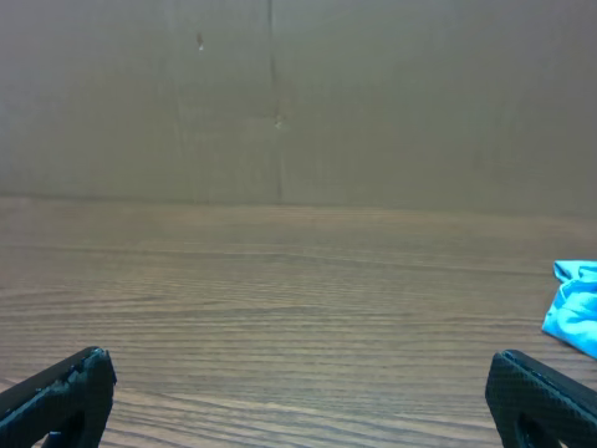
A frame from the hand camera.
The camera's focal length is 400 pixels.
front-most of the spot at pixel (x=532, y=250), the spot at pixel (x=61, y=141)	The spot at pixel (x=532, y=250)
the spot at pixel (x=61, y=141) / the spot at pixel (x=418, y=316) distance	0.612 m
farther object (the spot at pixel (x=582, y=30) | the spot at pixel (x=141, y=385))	The spot at pixel (x=582, y=30)
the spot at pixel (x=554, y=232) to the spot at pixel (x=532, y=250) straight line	0.072 m
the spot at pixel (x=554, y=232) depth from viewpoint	0.545 m
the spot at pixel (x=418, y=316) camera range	0.396 m
